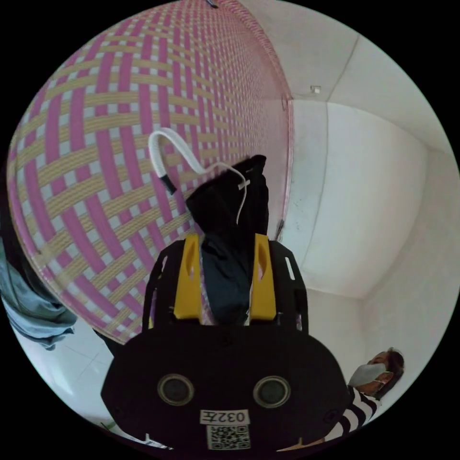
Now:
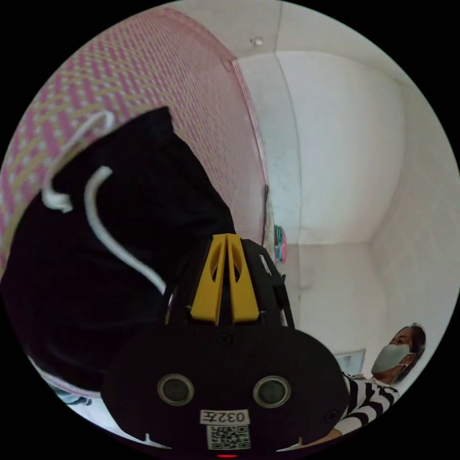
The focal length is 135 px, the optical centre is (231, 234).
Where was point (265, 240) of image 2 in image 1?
hidden
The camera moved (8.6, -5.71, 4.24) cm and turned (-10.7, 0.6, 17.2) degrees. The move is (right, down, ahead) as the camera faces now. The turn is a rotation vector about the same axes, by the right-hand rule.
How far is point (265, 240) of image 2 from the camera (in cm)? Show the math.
In image 1: hidden, so can't triangulate
Estimated depth ≈ 117.5 cm
